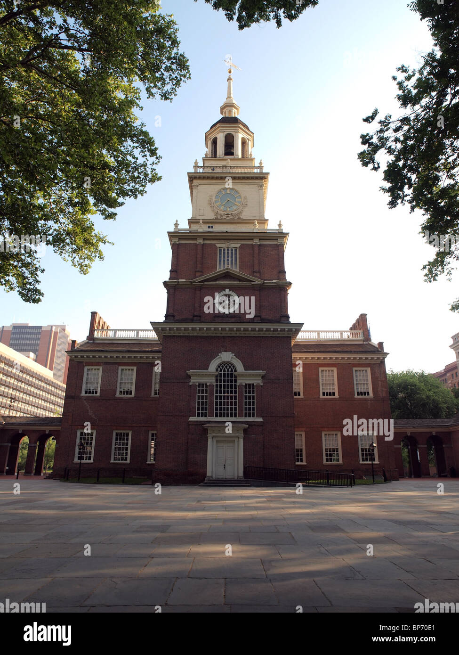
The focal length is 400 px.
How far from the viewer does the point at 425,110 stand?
38.1ft

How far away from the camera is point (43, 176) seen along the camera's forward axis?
39.6 ft

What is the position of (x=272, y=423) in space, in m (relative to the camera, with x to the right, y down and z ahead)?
(2.64, 5.84, 24.44)

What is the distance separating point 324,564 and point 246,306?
21541mm

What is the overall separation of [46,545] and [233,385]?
59.5 ft

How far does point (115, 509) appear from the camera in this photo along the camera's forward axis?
503 inches

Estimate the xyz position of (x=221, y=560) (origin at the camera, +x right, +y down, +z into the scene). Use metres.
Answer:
(-0.14, 3.74, 6.44)

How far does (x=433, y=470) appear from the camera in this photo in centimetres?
6094

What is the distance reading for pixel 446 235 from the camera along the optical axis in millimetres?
16422

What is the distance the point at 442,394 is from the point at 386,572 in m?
49.2

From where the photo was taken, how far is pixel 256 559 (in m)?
6.51

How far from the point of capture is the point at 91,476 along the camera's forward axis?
2992 centimetres

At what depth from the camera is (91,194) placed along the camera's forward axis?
13938 mm

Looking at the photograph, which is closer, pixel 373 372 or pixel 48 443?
pixel 373 372

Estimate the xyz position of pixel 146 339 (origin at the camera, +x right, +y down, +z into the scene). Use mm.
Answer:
(-7311, 1012, 35156)

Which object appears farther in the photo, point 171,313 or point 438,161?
point 171,313

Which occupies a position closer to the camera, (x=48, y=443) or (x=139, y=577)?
(x=139, y=577)

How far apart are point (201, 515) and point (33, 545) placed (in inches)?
190

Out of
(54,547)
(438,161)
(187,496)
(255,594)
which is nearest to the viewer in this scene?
(255,594)

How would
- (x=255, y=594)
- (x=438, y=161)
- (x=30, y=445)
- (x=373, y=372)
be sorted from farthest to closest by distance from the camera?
(x=30, y=445) → (x=373, y=372) → (x=438, y=161) → (x=255, y=594)

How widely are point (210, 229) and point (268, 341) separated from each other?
991cm

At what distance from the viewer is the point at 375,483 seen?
27031mm

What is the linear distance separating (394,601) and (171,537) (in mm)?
4810
